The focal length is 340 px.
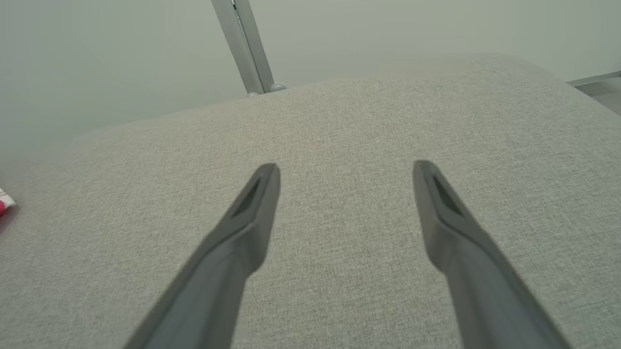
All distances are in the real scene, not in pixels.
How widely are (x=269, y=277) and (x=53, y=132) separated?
2.669 ft

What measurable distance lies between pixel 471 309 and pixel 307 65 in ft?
2.35

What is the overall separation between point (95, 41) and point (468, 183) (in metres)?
0.74

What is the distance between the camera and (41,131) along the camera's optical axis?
788mm

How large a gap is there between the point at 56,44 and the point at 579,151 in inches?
33.92

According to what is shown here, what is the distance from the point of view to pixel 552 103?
1.016 feet

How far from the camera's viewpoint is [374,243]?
226mm

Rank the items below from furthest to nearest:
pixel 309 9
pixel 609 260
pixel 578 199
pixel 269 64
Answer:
pixel 269 64
pixel 309 9
pixel 578 199
pixel 609 260

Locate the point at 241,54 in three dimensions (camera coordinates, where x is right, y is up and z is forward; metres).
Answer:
(-0.145, 0.254, 0.699)

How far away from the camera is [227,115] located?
0.42 meters

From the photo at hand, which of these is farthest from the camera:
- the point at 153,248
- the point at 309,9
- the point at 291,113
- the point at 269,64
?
the point at 269,64

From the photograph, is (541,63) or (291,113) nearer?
(291,113)

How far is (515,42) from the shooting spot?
717 millimetres

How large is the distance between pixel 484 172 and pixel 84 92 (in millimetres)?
802

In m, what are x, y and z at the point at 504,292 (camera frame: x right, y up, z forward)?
(0.037, -0.022, 0.063)

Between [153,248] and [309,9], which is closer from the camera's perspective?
[153,248]

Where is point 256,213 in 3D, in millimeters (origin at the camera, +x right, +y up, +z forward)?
(-13, -9, 85)

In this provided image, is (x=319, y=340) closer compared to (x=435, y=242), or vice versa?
(x=435, y=242)

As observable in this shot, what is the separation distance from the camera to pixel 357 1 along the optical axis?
643mm

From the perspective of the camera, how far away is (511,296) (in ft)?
0.20

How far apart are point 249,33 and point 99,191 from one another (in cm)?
46.4

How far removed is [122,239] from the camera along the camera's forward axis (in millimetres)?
277

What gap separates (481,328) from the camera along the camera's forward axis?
0.06m
